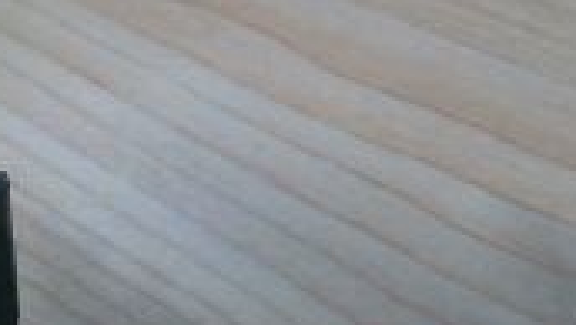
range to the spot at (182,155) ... 13.1 cm
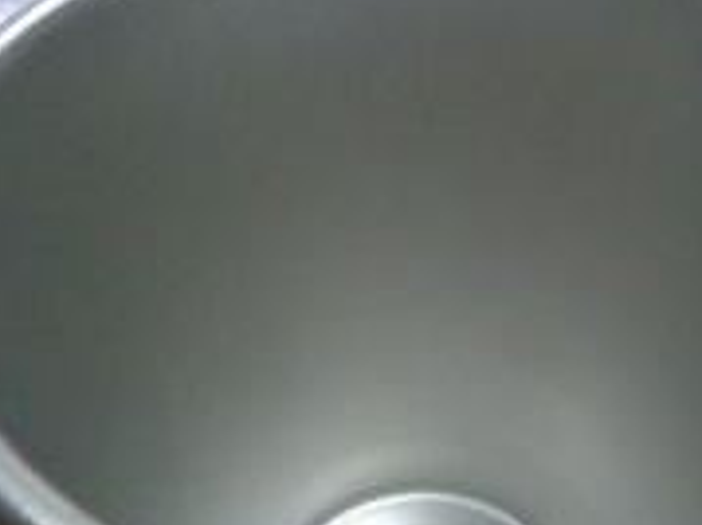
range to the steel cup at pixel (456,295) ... 10.6 cm
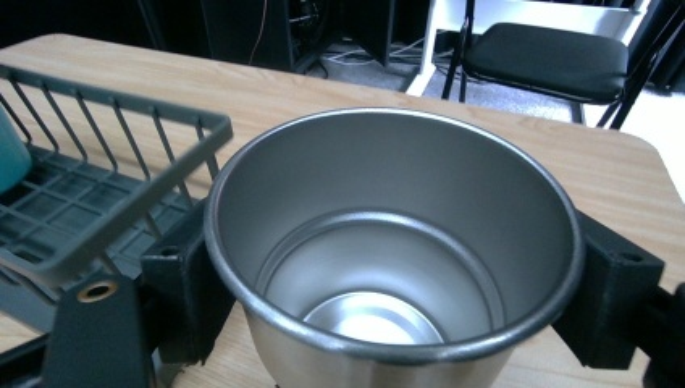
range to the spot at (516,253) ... 9.1 cm
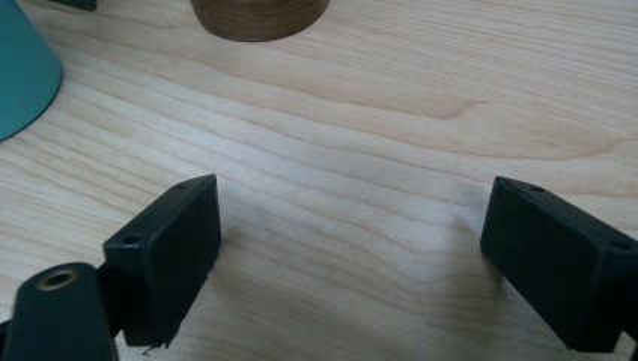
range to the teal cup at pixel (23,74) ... 11.6 cm
